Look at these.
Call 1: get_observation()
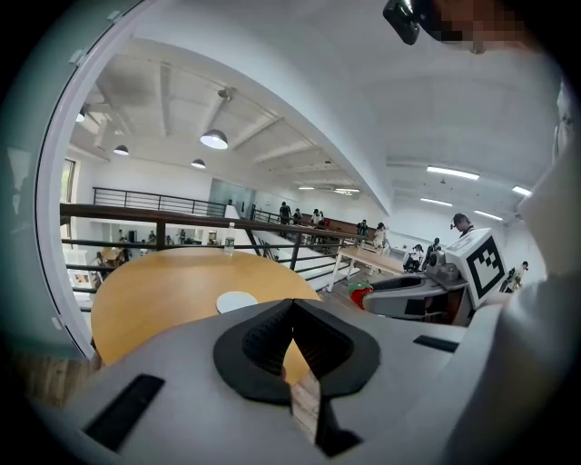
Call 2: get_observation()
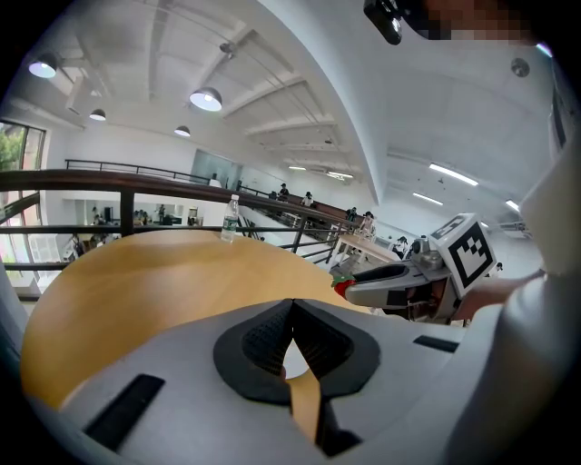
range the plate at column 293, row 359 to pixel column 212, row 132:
5.89 meters
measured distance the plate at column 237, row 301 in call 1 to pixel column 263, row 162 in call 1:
5.96 meters
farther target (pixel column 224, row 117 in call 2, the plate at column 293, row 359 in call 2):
pixel column 224, row 117 in call 2
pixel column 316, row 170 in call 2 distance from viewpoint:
5.47 meters
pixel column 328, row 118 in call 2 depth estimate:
2.71 meters
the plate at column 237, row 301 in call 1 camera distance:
0.47 meters
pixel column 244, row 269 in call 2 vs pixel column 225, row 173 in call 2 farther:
pixel column 225, row 173 in call 2
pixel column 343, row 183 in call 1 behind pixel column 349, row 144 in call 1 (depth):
3.51 meters
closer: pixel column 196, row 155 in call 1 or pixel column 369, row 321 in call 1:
pixel column 369, row 321 in call 1
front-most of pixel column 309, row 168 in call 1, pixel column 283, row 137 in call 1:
pixel column 283, row 137 in call 1
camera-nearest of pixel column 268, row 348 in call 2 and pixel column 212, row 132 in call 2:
pixel column 268, row 348 in call 2
